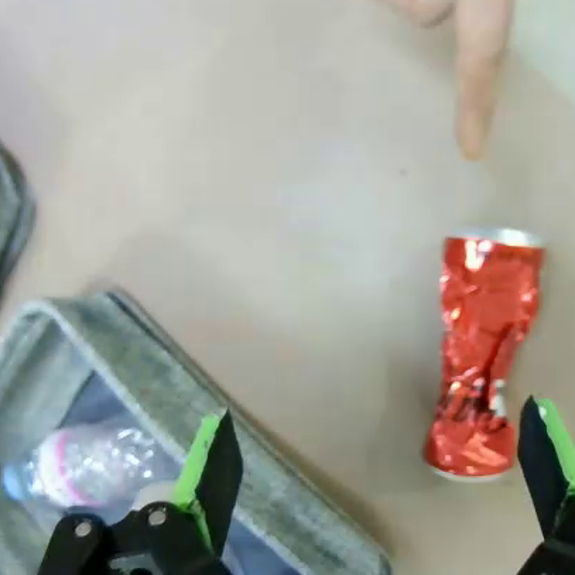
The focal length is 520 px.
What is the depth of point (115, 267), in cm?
32.2
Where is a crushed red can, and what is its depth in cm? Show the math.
Position in the image: (493, 266)
Edges: (468, 479), (496, 229)
Size in the image = √((496 − 468)² + (479 − 229)²) = 252 px
Physical size ≈ 12.5 cm
Distance from the camera = focal length × physical size / size in the image = 520 × 12.5 / 252 = 25.8 cm
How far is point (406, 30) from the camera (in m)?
0.282
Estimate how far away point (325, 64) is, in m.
0.291
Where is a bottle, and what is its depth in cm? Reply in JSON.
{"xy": [88, 465], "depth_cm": 28.1}
